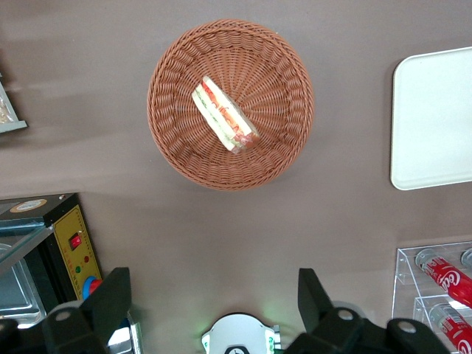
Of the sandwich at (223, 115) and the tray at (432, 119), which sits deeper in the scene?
tray
